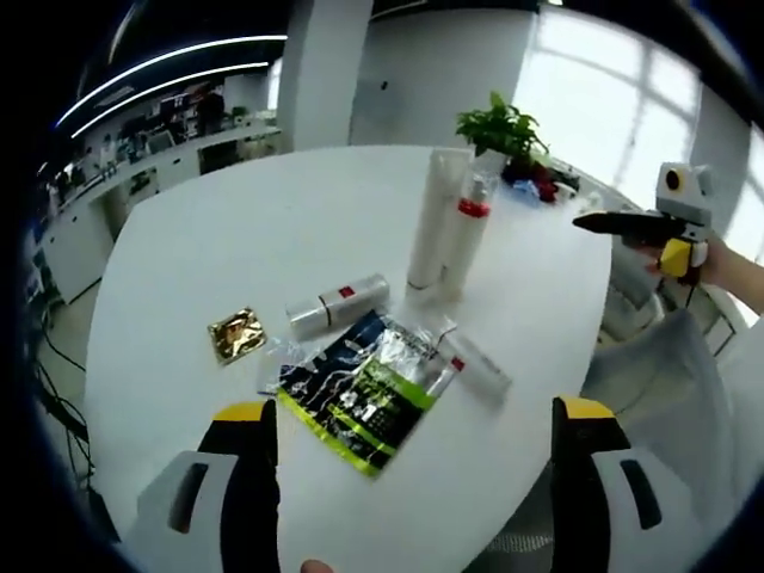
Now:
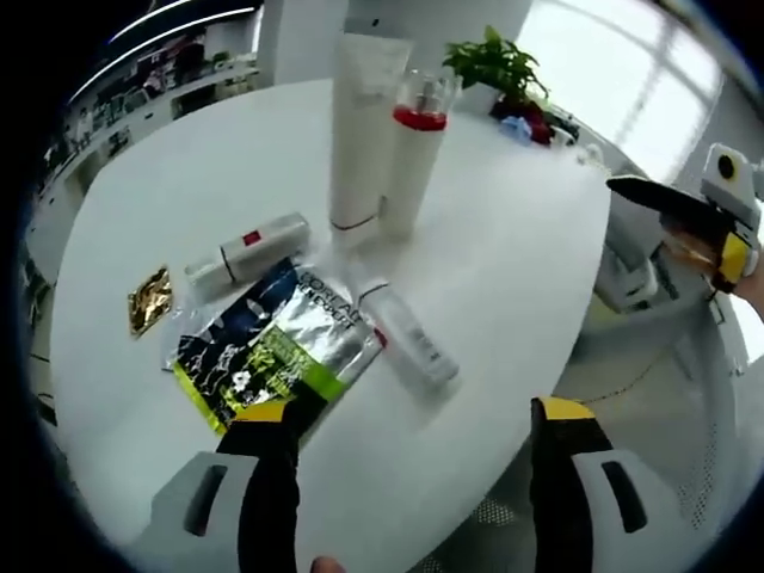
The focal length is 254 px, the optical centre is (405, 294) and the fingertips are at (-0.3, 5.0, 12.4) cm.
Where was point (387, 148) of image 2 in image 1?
[451, 231]
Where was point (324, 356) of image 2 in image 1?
[415, 379]
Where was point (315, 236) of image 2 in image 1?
[393, 293]
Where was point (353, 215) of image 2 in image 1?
[427, 278]
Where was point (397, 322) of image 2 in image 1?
[469, 352]
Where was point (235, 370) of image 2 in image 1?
[342, 392]
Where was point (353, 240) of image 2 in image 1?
[424, 297]
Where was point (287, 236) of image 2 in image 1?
[375, 293]
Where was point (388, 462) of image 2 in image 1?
[470, 451]
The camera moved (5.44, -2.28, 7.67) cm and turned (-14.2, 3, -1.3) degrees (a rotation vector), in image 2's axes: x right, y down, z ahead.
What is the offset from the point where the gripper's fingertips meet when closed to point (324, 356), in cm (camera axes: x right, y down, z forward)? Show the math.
In image 1: (415, 379)
Lens distortion: too large to triangulate
Estimated depth ≈ 17.2 cm
Right of the camera ≈ -5.9 cm
Down from the camera ≈ 4.4 cm
From the fingertips = (right, down, depth) - fingertips = (-5.9, 4.4, 17.2) - (-0.3, 5.0, 12.4) = (-5.6, -0.6, 4.8) cm
Would the fingertips close on that exact spot? no
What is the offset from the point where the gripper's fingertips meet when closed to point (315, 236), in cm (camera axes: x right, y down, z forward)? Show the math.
In image 1: (393, 293)
Lens distortion: too large to triangulate
Estimated depth ≈ 23.7 cm
Right of the camera ≈ -9.0 cm
Down from the camera ≈ -5.8 cm
From the fingertips = (right, down, depth) - fingertips = (-9.0, -5.8, 23.7) - (-0.3, 5.0, 12.4) = (-8.7, -10.8, 11.3) cm
Would the fingertips close on that exact spot? no
